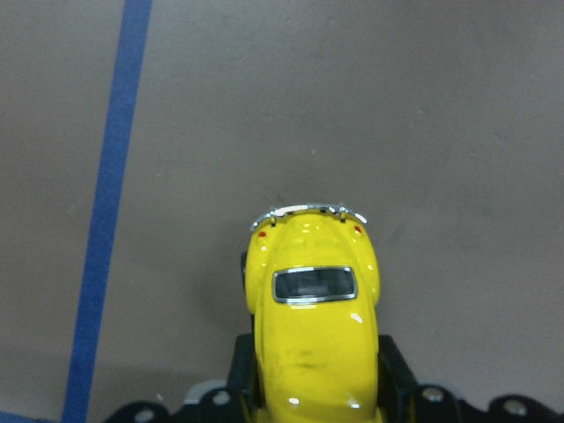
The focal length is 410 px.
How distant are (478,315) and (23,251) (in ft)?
0.61

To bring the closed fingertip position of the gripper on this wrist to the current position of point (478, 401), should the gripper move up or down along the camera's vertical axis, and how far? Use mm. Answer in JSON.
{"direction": "down", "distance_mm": 21}

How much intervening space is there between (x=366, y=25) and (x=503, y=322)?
0.428 feet

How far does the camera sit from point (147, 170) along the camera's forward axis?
0.16m

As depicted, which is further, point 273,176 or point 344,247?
point 273,176

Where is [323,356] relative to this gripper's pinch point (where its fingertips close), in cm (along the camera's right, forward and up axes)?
(0.1, -3.4, 1.4)

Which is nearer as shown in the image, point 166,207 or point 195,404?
point 195,404

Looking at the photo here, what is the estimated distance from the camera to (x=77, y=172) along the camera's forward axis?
159 millimetres

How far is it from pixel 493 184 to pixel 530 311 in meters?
0.06

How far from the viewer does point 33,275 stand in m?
0.16

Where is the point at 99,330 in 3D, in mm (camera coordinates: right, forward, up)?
(-77, 166, -49)

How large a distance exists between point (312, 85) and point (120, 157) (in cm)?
8.0

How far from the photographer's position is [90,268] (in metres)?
0.16

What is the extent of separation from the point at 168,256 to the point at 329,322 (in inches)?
2.81

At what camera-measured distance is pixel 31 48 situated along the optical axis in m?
0.15

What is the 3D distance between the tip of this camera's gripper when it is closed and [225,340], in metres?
0.04

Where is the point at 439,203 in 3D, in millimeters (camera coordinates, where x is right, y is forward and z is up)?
(60, 161, 2)

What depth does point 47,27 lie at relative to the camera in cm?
15.4

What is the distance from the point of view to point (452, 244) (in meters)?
0.16

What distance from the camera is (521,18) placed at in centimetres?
15.4

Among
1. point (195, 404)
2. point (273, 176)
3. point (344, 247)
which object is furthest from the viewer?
point (273, 176)

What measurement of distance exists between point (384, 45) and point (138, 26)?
0.09 metres

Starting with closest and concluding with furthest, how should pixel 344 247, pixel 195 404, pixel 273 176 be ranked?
pixel 195 404 → pixel 344 247 → pixel 273 176

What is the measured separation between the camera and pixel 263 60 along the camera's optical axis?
6.12 inches

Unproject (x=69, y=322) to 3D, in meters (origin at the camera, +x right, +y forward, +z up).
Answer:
(-0.089, 0.165, -0.046)

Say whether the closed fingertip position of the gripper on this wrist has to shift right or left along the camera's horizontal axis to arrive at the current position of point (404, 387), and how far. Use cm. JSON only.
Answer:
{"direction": "right", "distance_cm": 2.3}
